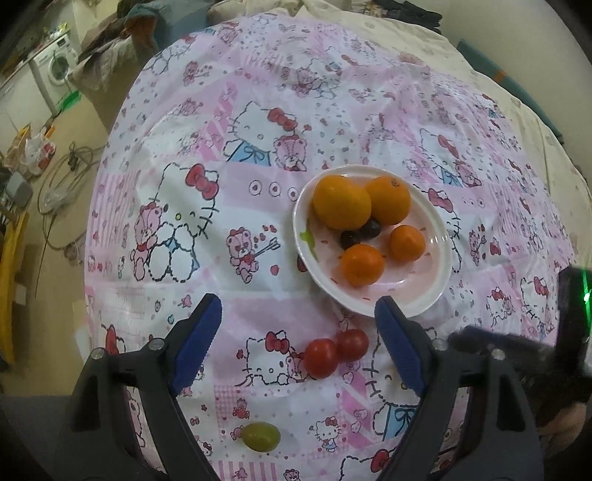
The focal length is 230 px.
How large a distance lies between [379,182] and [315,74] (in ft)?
0.90

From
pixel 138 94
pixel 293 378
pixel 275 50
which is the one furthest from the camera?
pixel 275 50

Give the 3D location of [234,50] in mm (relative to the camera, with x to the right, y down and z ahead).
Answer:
(-129, -384, 338)

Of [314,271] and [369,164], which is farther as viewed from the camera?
[369,164]

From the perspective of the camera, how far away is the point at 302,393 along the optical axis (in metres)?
0.17

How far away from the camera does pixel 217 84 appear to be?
0.29 metres

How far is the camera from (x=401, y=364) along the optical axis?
2.91 inches

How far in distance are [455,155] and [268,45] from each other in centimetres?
47.2

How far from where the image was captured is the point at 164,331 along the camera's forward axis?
0.16 meters

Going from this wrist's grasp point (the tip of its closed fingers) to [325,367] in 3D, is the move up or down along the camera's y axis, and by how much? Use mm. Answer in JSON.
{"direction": "down", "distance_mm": 78}

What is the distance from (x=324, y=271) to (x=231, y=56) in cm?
43.8

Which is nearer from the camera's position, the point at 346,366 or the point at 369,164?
the point at 346,366

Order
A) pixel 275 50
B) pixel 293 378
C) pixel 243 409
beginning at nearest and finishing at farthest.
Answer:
1. pixel 243 409
2. pixel 293 378
3. pixel 275 50

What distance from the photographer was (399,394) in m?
0.18

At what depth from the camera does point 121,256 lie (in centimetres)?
19.5

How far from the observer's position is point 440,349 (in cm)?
6.5

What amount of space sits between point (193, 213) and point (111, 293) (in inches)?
5.28

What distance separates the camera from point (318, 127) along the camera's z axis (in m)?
0.30

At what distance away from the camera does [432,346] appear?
6.7cm

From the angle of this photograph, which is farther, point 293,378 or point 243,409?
point 293,378

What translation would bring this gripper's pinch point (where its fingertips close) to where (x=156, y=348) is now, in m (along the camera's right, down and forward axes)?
(-0.053, 0.007, -0.064)

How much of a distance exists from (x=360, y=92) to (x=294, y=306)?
409 millimetres

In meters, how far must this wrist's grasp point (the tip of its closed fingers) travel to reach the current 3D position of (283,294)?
0.08

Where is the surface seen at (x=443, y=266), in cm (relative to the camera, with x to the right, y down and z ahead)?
(17.3, 3.4, 23.0)

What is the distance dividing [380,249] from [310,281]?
97 mm

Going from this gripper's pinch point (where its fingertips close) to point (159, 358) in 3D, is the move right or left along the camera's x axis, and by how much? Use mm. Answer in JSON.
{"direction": "left", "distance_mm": 49}

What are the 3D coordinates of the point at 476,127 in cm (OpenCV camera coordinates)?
(48.1, -29.5, 41.9)
